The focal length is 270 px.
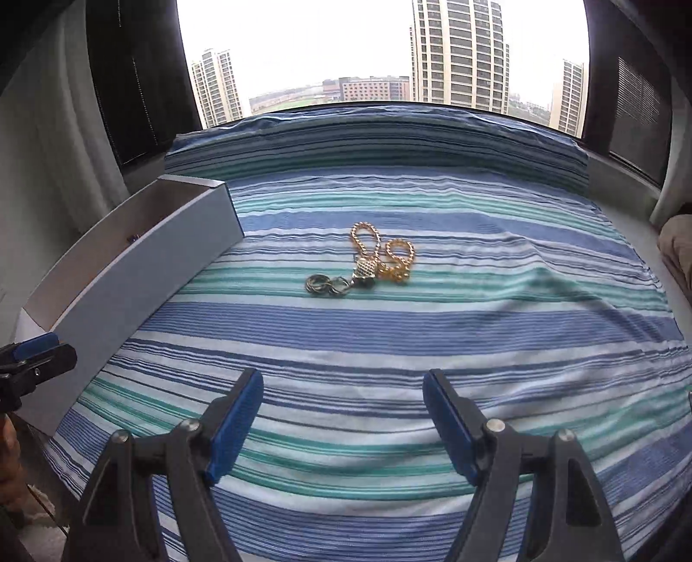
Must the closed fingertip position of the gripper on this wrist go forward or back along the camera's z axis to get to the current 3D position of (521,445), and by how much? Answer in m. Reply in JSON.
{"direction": "back", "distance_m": 0.070}

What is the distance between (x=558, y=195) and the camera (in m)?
0.446

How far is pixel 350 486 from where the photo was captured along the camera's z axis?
0.168 meters

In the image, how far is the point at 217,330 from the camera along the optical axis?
0.285 m

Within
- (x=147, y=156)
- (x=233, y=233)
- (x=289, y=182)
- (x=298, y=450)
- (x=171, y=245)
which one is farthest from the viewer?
(x=147, y=156)

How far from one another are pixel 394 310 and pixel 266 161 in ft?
1.726

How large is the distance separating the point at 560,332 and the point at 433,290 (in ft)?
0.555

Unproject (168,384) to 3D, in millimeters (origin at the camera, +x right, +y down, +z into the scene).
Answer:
(-195, 96, 238)

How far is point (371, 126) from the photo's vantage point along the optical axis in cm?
51.0

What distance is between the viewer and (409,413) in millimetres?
205

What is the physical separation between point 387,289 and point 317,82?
2.219 ft

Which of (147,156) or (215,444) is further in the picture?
(147,156)

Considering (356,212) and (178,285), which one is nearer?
(178,285)

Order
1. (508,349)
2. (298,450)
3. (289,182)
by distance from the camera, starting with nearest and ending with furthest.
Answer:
(298,450) < (508,349) < (289,182)

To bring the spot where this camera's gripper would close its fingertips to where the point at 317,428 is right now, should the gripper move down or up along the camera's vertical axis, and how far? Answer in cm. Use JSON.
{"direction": "down", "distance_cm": 7.3}

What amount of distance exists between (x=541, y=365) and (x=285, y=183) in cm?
56.1

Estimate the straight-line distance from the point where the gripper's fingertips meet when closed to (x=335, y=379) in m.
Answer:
0.112

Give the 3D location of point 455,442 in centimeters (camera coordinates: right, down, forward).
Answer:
(3.9, 5.1, 7.7)

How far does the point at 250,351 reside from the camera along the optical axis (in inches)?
10.33

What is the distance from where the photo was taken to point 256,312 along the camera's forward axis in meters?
0.298

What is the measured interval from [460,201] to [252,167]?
0.501m

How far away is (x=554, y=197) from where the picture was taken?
0.440 m

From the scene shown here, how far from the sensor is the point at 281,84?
22.72 inches

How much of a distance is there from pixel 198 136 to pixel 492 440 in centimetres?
88.6

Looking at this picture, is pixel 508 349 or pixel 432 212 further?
pixel 432 212

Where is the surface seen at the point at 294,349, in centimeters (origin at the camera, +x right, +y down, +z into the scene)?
(-4.8, 5.1, 26.0)

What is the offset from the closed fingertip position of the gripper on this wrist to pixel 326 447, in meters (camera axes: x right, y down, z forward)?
(-0.014, 0.085, 0.063)
